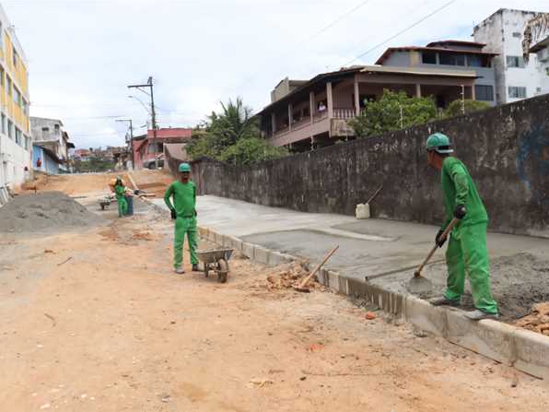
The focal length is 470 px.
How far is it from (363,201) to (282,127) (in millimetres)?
23423

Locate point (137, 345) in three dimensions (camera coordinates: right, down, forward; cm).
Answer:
(-121, 123, 417)

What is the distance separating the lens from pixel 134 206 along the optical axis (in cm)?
2223

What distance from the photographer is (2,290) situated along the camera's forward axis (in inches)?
262

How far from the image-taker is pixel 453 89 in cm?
2993

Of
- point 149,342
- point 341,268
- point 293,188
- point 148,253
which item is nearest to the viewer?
point 149,342

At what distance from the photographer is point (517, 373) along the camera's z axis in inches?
138

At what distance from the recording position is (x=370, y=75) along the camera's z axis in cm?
2600

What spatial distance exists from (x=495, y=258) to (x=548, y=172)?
218cm

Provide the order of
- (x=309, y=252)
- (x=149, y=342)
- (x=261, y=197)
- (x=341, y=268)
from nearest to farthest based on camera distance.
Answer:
(x=149, y=342) → (x=341, y=268) → (x=309, y=252) → (x=261, y=197)

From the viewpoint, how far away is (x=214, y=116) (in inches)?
1311

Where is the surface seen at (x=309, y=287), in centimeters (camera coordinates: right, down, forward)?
(48, 112, 653)

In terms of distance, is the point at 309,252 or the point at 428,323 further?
the point at 309,252

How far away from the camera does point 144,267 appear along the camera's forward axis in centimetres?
863

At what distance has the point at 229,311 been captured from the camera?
17.9ft

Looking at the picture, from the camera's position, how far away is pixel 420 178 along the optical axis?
10101 millimetres

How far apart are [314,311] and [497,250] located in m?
2.90

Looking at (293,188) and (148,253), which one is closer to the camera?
(148,253)

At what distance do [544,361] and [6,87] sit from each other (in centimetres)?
3334

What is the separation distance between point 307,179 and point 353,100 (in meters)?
14.5

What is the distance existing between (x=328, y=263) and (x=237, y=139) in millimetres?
26305

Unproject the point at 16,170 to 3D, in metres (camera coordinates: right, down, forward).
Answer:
(-16.86, -2.35, 30.63)
